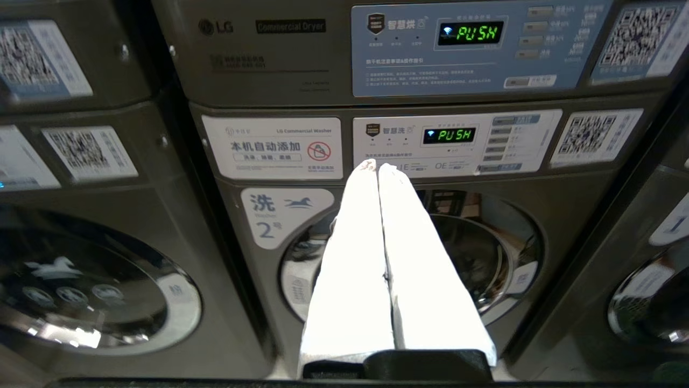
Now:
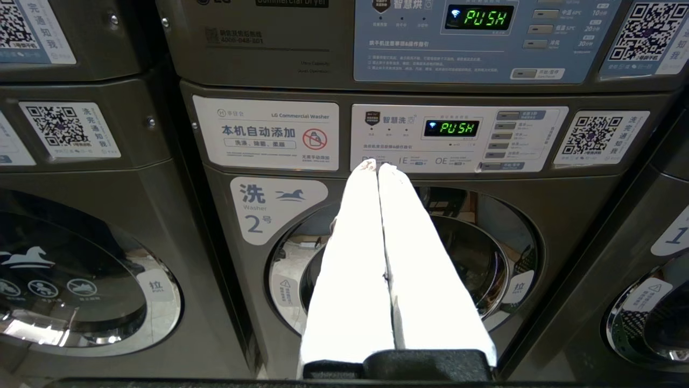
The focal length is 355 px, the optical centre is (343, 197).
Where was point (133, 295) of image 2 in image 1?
[155, 297]
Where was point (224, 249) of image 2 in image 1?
[238, 252]
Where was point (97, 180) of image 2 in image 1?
[117, 197]
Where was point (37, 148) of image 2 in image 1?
[61, 170]
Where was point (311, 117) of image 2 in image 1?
[314, 132]
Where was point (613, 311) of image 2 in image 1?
[616, 296]
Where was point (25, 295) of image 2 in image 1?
[55, 301]
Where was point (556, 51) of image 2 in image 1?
[547, 60]
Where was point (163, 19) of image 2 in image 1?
[171, 48]
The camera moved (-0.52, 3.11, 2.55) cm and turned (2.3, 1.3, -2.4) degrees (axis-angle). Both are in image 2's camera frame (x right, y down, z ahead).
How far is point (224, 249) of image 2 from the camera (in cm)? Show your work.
Match in image 1: (238, 252)
Lens distortion: small
With the camera's turn undone = (238, 252) rotated by (-2.3, -1.3, 2.4) degrees = (226, 262)
Shift in y = 262 - 249 = 13 px
Pixels from centre = 262 - 197 = 65 px
Depth = (focal length * move down - pixels from centre * move ahead) / shift = (355 * 3.11 - 65 * 2.55) / 13 = (1104.05 - 165.75) / 13 = 938.3 / 13 = 72.2 cm
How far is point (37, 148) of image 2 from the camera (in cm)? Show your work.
Match in image 1: (61, 170)
Lens distortion: small
With the camera's turn undone = (61, 170) rotated by (-2.3, -1.3, 2.4) degrees = (50, 172)
Shift in y = 172 - 148 = 24 px
Pixels from centre = 172 - 197 = -25 px
Depth = (focal length * move down - pixels from centre * move ahead) / shift = (355 * 3.11 - (-25) * 2.55) / 24 = (1104.05 - (-63.75)) / 24 = 1167.8 / 24 = 48.7 cm
